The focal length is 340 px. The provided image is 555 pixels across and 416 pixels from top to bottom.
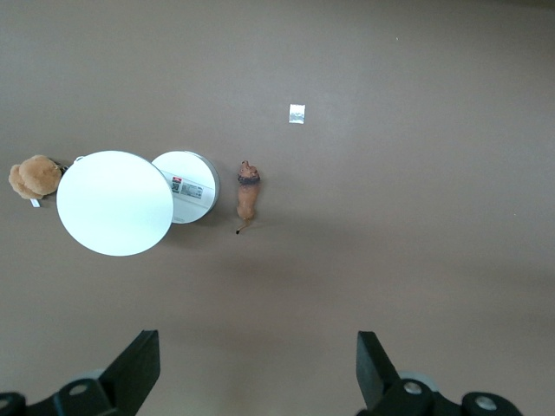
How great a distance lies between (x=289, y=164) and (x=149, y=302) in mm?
357

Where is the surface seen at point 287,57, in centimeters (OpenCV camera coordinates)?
(1.1, -24.5, 53.2)

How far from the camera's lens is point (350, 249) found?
0.589m

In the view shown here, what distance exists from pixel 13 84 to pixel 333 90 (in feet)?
1.710

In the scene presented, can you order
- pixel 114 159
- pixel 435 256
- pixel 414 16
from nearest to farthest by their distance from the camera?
1. pixel 114 159
2. pixel 414 16
3. pixel 435 256

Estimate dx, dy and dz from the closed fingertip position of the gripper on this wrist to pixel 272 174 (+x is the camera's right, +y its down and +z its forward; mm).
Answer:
(-2, -125, 403)

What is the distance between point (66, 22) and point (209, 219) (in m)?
0.383

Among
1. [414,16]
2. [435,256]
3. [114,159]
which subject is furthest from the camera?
[435,256]

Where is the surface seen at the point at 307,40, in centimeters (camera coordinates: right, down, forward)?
(4.3, -27.1, 52.7)

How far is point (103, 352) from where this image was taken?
0.630m

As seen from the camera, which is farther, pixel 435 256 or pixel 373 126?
pixel 435 256

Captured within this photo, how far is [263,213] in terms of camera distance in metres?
0.579

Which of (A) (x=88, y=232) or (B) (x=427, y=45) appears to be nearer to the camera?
(A) (x=88, y=232)

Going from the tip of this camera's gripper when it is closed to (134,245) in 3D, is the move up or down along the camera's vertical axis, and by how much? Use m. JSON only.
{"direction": "up", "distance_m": 0.025}

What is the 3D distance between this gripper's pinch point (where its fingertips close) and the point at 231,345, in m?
0.504

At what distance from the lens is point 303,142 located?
557mm

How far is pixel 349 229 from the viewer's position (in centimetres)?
58.3

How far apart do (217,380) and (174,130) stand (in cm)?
46.7

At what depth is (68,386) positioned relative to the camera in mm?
104

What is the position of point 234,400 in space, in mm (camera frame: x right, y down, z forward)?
(-88, 366, 646)

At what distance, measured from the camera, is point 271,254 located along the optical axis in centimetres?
59.3

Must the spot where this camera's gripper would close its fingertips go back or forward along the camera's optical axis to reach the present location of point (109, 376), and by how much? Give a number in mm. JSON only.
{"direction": "back", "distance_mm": 50}

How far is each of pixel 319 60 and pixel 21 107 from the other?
496 millimetres

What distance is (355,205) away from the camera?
576 millimetres

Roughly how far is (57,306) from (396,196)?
2.109 feet

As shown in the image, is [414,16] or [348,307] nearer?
[414,16]

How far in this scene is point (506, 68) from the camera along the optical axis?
53.2cm
